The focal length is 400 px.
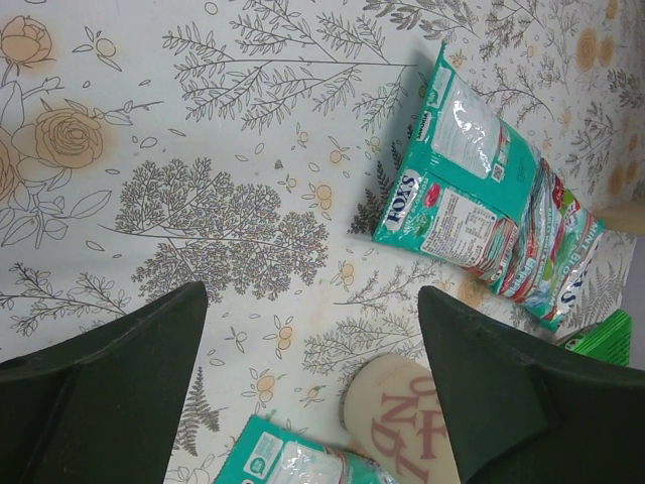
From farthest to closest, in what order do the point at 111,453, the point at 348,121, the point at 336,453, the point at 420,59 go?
the point at 336,453
the point at 420,59
the point at 348,121
the point at 111,453

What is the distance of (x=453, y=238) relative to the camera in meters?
0.297

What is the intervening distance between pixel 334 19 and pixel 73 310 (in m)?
0.214

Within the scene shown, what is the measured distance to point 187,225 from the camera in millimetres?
213

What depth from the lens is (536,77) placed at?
0.351 m

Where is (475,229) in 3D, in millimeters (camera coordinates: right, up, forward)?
(124, 13, 304)

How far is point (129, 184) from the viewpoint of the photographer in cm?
19.4

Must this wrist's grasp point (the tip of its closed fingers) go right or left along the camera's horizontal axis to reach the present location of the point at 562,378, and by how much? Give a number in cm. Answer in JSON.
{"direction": "right", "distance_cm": 4.2}

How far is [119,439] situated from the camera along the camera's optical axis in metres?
0.086

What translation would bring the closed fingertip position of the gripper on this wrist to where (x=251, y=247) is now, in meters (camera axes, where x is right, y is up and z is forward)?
(-0.036, 0.017, 0.087)

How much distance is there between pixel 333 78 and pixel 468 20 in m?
0.132

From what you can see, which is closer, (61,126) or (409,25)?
(61,126)

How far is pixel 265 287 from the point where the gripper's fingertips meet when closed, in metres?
0.103

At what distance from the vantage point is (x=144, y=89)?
0.616 feet

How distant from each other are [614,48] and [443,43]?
288 millimetres

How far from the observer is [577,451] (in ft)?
0.202

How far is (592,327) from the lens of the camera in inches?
16.51

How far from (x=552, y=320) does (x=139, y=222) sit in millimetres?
421

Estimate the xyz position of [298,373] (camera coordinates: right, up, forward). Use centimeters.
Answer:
(-1.1, -9.0, 27.7)

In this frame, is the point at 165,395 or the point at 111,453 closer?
the point at 111,453

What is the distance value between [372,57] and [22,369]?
0.249 m

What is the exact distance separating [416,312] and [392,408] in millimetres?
90

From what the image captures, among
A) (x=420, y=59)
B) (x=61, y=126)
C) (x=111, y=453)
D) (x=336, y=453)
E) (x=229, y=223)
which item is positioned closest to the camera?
(x=111, y=453)

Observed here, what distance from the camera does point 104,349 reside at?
84mm

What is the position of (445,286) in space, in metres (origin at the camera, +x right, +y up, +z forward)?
(0.115, -0.036, 0.345)

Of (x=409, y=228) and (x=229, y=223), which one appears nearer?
(x=229, y=223)

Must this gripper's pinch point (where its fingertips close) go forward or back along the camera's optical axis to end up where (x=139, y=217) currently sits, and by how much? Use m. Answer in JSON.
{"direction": "forward", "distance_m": 0.050}
